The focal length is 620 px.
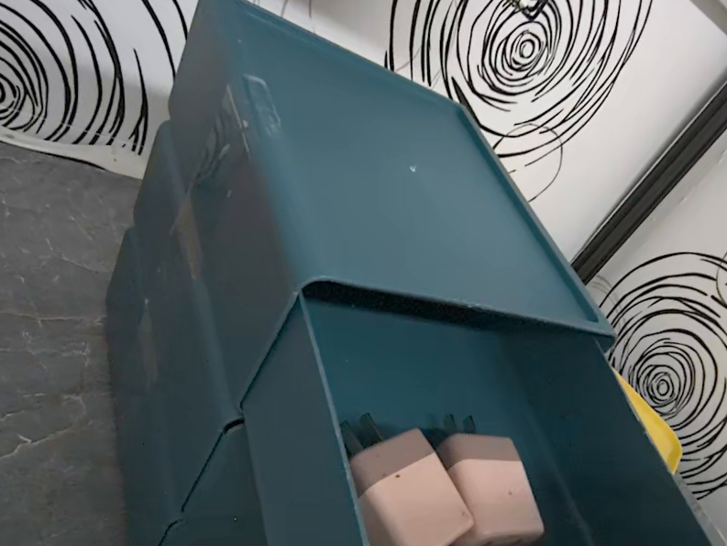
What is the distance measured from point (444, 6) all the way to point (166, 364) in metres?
0.462

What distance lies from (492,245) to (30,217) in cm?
35.6

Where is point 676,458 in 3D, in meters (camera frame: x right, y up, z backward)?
(0.386, -0.214, -0.700)

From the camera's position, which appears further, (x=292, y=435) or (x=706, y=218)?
(x=706, y=218)

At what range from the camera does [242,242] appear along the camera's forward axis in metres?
0.261

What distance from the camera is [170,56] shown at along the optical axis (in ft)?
1.922

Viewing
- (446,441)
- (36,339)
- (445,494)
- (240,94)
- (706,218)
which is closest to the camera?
(445,494)

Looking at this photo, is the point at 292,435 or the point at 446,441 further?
the point at 446,441

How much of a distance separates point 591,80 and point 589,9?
86 millimetres

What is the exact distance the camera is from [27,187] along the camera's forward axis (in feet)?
1.684

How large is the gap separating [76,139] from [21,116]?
1.69 inches

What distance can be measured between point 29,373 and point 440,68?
18.79 inches

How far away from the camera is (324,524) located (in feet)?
0.595

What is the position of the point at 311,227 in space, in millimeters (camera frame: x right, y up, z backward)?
(-18, 14, -236)

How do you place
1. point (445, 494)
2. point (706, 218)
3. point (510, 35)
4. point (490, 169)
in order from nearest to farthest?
1. point (445, 494)
2. point (490, 169)
3. point (510, 35)
4. point (706, 218)

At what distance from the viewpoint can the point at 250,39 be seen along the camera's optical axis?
32.3 centimetres

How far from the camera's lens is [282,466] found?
0.209 m

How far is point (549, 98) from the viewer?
745mm

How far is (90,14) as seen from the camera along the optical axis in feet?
1.798

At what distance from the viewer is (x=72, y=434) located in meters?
0.381

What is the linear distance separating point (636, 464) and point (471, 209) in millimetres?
151

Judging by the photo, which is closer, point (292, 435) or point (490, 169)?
point (292, 435)

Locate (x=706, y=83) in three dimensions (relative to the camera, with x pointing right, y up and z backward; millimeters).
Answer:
(457, 231, -804)
